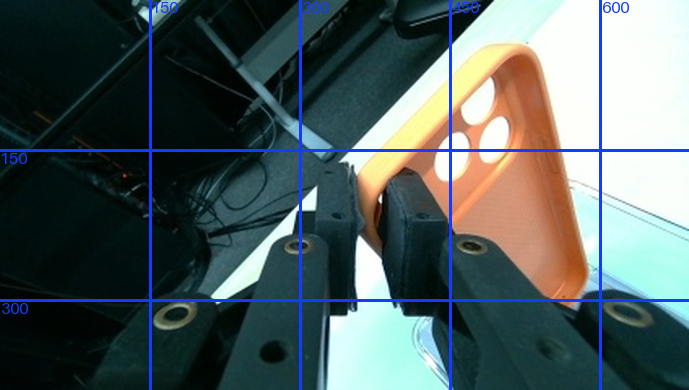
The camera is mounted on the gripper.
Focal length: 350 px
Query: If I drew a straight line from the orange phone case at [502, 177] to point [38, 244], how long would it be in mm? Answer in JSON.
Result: {"estimate_mm": 1371}
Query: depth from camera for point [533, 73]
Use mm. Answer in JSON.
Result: {"estimate_mm": 117}
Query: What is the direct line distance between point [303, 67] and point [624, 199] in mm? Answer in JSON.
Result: {"estimate_mm": 1928}
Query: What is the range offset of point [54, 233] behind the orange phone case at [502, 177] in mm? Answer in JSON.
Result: {"estimate_mm": 939}
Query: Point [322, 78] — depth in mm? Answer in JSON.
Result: {"estimate_mm": 1779}
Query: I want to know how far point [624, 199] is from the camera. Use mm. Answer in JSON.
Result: {"estimate_mm": 207}
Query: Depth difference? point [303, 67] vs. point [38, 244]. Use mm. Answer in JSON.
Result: {"estimate_mm": 885}
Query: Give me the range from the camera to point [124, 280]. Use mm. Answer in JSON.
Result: {"estimate_mm": 1253}
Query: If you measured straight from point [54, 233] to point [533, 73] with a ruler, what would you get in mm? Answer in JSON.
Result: {"estimate_mm": 1379}
